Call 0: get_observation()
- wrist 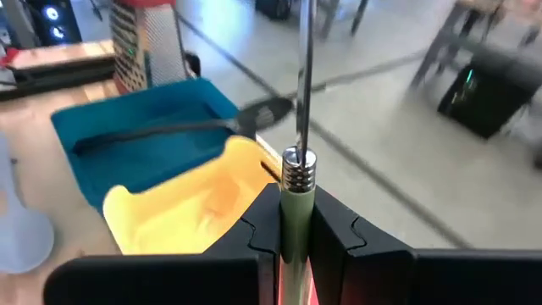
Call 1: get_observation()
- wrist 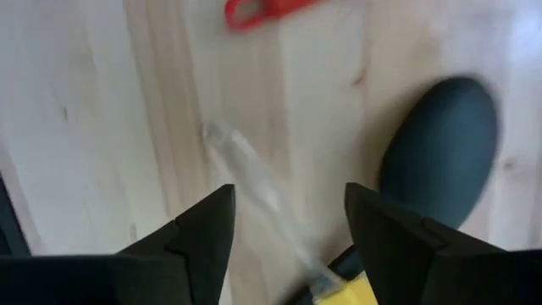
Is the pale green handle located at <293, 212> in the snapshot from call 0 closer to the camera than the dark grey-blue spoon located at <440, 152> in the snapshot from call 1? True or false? True.
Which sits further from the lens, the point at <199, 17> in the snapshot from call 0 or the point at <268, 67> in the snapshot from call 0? The point at <199, 17> in the snapshot from call 0.
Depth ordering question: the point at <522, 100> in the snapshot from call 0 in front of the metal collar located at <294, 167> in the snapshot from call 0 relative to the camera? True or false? False.
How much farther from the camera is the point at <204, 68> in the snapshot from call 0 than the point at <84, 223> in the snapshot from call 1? 2.24 meters.
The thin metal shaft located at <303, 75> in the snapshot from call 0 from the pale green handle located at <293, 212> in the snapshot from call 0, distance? About 0.04 meters.
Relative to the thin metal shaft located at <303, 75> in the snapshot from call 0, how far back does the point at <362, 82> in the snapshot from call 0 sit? About 2.50 meters.
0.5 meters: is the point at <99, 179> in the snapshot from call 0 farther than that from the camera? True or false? False.
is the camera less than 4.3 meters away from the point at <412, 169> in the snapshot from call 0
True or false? True.
